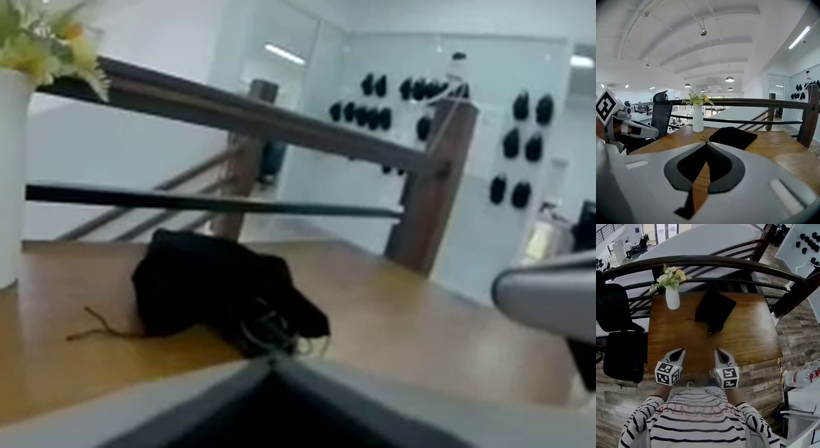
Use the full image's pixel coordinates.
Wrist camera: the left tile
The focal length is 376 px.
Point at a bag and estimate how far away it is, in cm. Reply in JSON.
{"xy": [219, 288], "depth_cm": 44.1}
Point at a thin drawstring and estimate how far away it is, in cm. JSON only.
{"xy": [104, 326], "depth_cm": 40.1}
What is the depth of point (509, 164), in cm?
336.2
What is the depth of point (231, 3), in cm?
361.0
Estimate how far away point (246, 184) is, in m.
2.733
